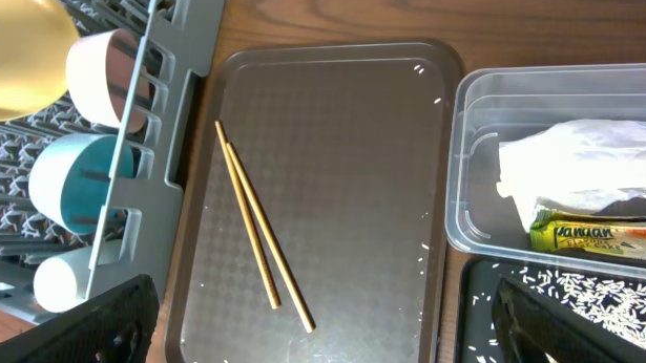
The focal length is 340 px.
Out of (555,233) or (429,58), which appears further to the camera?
(429,58)

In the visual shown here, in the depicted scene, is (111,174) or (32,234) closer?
(111,174)

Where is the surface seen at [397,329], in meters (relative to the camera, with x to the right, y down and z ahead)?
(0.071, 0.142, 0.325)

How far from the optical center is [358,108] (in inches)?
14.83

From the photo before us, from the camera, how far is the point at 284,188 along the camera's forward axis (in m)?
0.39

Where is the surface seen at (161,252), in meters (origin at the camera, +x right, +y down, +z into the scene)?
(-0.195, 0.086, 0.408)

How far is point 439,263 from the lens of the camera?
32.3 centimetres

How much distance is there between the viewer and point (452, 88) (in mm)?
345

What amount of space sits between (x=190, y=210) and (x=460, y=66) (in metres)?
0.35

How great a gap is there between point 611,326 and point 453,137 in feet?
0.65

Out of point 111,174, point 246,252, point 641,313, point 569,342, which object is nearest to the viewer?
point 569,342

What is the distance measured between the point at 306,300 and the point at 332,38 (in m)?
0.30

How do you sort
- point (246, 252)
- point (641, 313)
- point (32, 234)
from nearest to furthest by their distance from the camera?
1. point (641, 313)
2. point (246, 252)
3. point (32, 234)

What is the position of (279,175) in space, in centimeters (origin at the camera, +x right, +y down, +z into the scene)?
(-5.0, -0.7, 39.5)

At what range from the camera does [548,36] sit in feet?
1.08

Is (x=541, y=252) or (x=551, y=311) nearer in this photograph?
(x=551, y=311)

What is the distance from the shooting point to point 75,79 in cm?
36.8

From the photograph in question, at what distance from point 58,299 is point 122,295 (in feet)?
1.18

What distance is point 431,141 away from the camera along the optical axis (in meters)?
0.35

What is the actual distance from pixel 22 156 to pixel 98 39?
0.986 ft

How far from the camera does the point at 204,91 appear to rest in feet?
1.47

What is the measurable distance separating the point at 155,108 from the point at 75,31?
14.7cm

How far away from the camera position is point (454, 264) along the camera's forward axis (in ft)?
1.05
